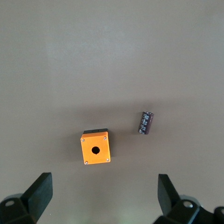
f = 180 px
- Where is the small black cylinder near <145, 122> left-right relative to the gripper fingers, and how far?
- right: 0.091 m
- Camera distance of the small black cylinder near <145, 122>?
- 0.514 m
